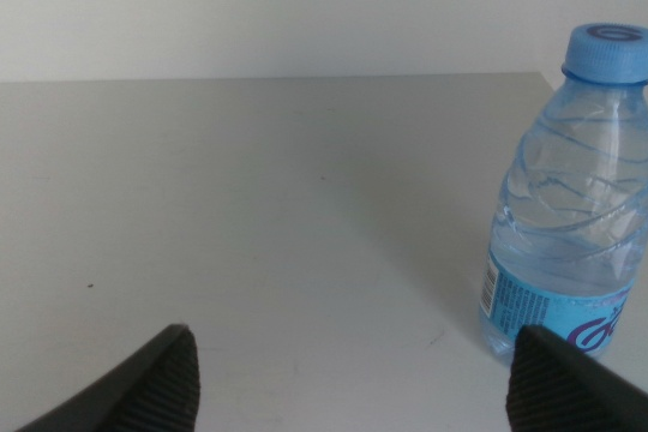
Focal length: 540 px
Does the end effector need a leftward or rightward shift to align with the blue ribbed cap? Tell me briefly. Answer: right
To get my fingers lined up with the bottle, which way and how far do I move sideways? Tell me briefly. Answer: 9.2cm right to line up with the bottle.
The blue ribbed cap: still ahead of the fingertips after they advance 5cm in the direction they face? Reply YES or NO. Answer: YES
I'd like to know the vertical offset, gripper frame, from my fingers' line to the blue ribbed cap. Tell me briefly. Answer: About 5.8cm up.
